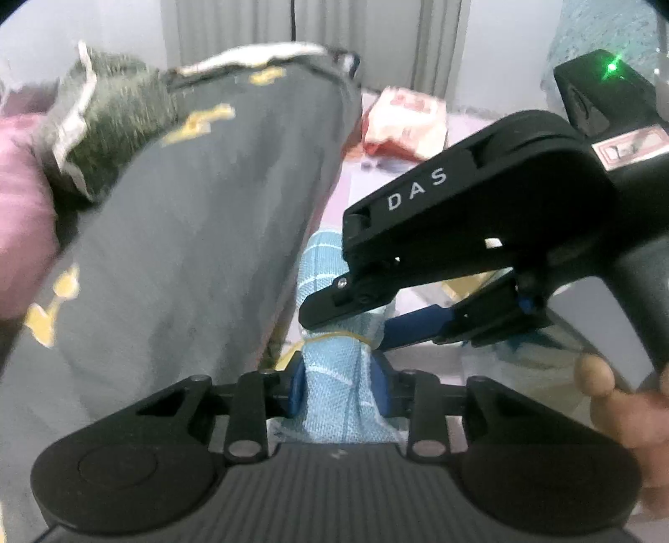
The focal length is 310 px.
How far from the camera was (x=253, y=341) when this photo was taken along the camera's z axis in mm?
179

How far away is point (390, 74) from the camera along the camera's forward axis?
1.835 meters

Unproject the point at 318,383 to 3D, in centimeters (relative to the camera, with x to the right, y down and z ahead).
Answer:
(-0.8, 4.2, 12.9)

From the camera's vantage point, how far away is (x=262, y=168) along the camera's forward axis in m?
0.235

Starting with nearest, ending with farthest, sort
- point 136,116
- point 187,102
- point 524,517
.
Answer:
point 524,517 → point 136,116 → point 187,102

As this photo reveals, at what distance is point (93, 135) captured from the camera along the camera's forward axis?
0.700 ft

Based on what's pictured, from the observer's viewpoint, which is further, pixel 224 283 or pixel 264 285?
pixel 264 285

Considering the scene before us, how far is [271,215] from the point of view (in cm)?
22.2

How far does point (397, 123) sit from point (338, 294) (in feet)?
1.050

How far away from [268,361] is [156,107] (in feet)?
1.299

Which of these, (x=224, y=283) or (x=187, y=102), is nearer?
(x=224, y=283)

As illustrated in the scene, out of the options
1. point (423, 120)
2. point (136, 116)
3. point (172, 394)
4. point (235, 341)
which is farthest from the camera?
point (423, 120)

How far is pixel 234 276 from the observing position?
0.595ft

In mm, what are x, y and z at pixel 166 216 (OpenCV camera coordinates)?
(-110, -45, 175)

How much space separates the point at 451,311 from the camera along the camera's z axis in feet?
0.523

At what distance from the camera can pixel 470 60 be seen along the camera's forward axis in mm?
1470

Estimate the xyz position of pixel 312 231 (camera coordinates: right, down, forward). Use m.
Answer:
(-0.022, -0.048, 0.272)

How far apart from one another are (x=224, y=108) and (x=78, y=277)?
0.208 metres

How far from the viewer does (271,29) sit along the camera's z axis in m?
1.619

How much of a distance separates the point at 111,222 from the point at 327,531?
0.704 ft

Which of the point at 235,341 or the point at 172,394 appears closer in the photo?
the point at 172,394

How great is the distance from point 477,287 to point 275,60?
50.4 centimetres
